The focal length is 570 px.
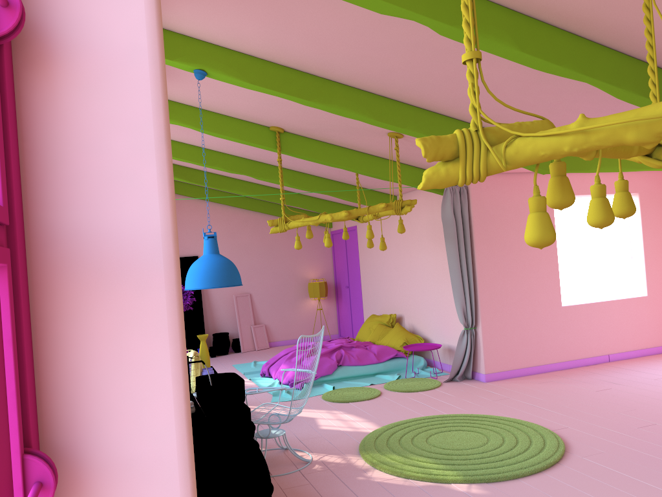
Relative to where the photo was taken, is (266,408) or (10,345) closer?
(10,345)

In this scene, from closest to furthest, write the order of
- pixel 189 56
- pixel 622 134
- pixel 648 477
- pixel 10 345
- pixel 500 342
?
pixel 10 345
pixel 622 134
pixel 648 477
pixel 189 56
pixel 500 342

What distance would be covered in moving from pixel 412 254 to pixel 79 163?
30.2 ft

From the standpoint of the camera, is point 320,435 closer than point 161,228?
No

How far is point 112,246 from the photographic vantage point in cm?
81

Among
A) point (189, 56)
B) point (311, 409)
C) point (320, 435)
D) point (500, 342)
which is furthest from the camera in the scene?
point (500, 342)

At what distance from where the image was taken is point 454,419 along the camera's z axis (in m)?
6.19

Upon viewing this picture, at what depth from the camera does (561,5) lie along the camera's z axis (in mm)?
3761

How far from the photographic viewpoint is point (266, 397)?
26.7ft

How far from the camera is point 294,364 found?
9.07m

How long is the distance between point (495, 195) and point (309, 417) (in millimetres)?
4029

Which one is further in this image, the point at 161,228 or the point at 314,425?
the point at 314,425

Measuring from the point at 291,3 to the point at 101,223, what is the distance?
3976mm

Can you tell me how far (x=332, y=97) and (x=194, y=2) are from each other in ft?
5.24

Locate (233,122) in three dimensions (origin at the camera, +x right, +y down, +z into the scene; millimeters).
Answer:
(-1244, -1692, 7330)

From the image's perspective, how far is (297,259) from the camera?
1345cm

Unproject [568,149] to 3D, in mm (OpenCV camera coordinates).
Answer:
(739, -329, 1782)

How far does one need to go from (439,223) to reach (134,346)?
838 cm

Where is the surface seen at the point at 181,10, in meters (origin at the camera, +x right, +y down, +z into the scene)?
(-1.23, -2.01, 4.73)

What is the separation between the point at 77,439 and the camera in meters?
0.78

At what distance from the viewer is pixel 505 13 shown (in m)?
3.88

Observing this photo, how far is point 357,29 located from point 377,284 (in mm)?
7229

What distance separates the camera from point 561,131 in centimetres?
177
